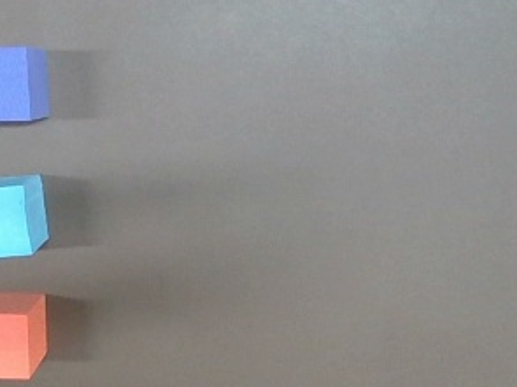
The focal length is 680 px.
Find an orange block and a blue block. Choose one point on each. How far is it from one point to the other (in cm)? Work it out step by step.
Orange block: pixel (4, 326), depth ≈ 59.2 cm
Blue block: pixel (4, 221), depth ≈ 55.8 cm
Offset in the image plane ≈ 9.4 cm
Depth offset = 59.2 - 55.8 = 3.4 cm
Straight-line distance = sqrt(offset in the image plane^2 + depth offset^2) = sqrt(9.4^2 + 3.4^2) = 10.0 cm
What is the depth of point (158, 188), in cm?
62.9
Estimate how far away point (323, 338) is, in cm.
65.2
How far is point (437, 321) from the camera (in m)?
0.646
